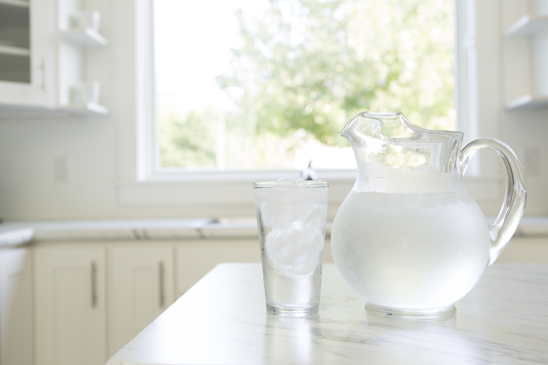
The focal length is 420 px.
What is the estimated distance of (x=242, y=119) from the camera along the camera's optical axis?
2170mm

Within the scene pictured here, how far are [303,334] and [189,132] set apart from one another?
1.91 metres

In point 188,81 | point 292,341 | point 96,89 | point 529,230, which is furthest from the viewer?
point 188,81

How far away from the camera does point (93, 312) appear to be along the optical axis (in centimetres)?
149

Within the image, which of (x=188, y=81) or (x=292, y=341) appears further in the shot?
(x=188, y=81)

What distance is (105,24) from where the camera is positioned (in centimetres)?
201

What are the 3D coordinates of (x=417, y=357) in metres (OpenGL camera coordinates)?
(0.12, -0.14, -0.34)

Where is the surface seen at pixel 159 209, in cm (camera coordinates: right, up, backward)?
(-54, -13, -200)

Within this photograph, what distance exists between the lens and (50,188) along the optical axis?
2.04m

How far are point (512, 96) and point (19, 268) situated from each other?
213 centimetres

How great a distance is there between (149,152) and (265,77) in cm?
70

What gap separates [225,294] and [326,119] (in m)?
1.68

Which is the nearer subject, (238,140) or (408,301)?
(408,301)

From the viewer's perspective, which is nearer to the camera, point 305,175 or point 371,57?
point 305,175

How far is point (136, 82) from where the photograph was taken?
2.00 metres

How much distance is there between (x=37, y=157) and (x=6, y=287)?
0.85 metres

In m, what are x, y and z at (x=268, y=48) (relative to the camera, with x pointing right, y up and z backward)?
(-0.03, 0.68, -2.15)

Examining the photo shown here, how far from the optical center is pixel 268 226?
0.43m

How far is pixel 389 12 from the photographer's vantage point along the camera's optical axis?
2.09m

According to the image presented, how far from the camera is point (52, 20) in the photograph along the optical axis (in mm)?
1757

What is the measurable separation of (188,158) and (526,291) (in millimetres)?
1825

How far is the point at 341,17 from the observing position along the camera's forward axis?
2105 millimetres

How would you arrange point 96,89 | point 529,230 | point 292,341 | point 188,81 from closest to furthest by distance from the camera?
point 292,341 < point 529,230 < point 96,89 < point 188,81
